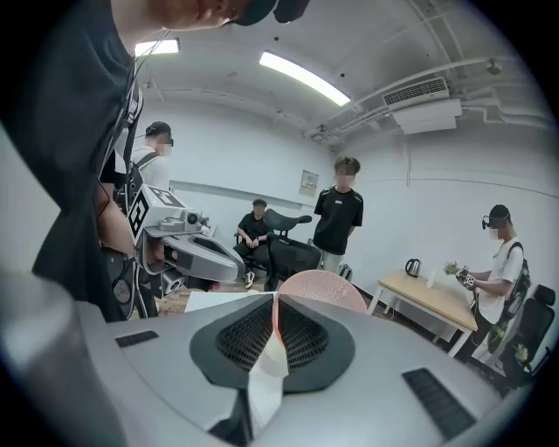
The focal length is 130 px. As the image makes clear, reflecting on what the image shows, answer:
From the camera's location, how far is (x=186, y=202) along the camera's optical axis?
7.261 ft

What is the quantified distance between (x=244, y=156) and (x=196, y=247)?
8.911ft

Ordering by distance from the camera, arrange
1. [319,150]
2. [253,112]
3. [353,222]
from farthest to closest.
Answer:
[319,150] → [253,112] → [353,222]

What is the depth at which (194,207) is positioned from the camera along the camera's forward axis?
7.494 feet

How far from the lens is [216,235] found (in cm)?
253.7

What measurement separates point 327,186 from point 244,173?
2121 mm

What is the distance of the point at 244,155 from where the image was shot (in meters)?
2.371

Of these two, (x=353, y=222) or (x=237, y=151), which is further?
(x=237, y=151)

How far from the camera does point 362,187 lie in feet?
8.070

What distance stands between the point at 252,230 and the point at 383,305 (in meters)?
2.652

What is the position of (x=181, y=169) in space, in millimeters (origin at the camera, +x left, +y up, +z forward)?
(1765, 1091, 1995)

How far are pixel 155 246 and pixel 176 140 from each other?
2.916m

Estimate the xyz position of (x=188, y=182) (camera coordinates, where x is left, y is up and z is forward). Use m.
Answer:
(1.677, 0.871, 2.141)

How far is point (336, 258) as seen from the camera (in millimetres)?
1357

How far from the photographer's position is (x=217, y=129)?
207.0 cm

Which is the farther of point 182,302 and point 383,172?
point 383,172

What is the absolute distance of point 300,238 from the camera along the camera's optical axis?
3.272 metres
